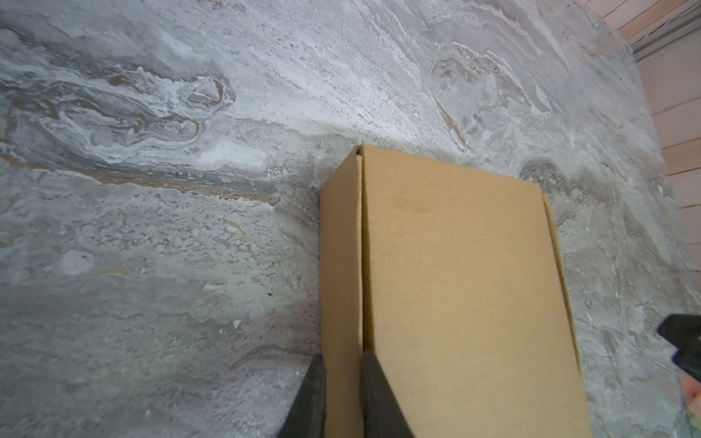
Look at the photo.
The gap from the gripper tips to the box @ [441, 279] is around 54 mm.
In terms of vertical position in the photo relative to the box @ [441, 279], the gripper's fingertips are further down.
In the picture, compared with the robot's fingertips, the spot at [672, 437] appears lower.
